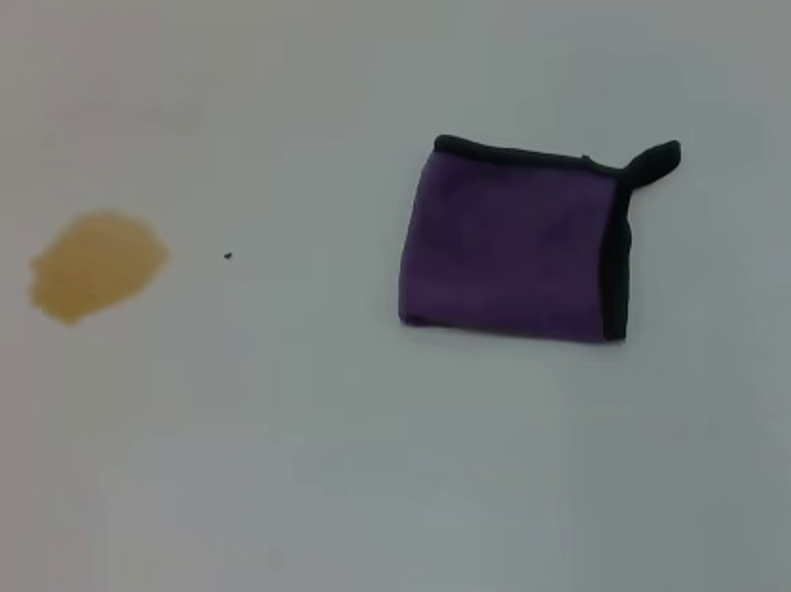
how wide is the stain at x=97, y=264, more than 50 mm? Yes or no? yes
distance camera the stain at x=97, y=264 The stain at x=97, y=264 has a depth from the camera of 0.593 m.
